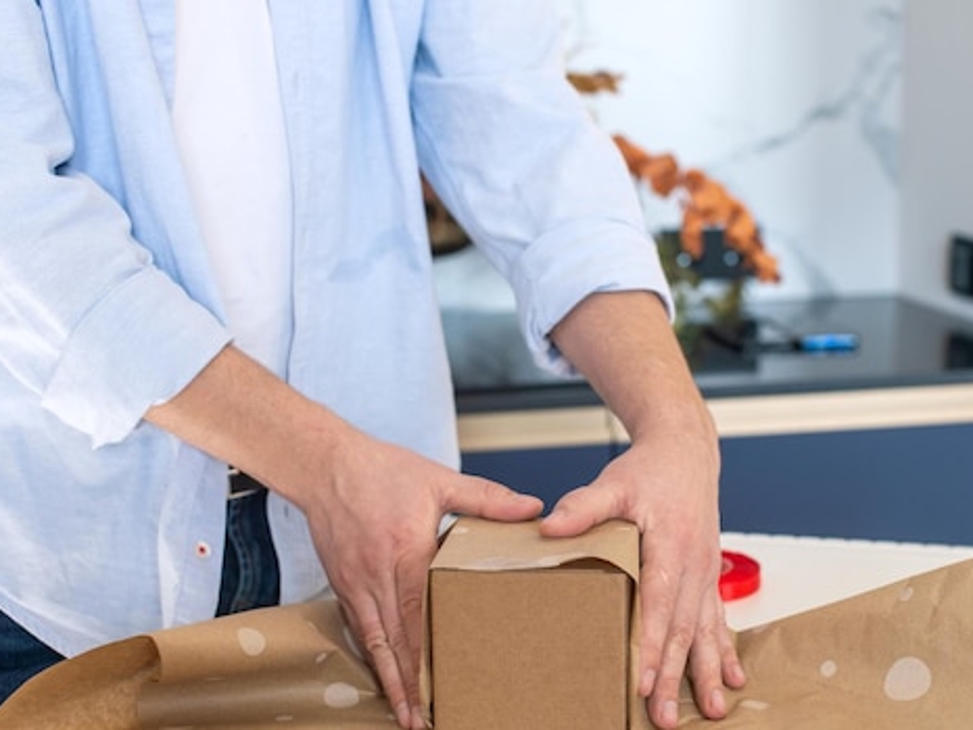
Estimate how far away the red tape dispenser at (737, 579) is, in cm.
122.7
